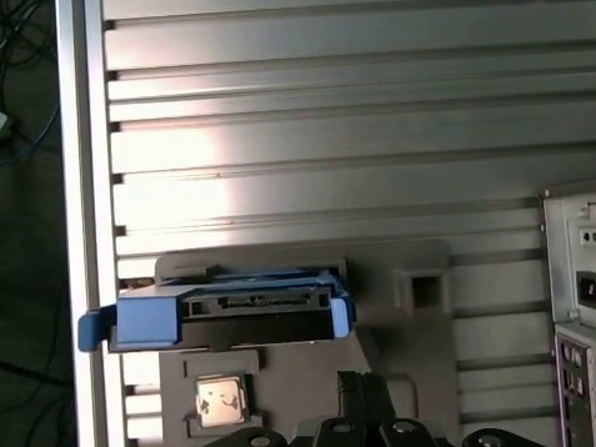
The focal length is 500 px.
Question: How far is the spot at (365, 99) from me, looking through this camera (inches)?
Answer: 14.8in

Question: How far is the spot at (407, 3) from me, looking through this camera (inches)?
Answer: 14.7in

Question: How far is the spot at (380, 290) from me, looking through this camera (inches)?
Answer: 14.5in

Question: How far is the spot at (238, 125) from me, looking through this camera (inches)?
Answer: 15.0in

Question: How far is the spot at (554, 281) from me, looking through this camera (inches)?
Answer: 14.1in

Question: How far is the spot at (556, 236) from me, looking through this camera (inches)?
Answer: 14.1in

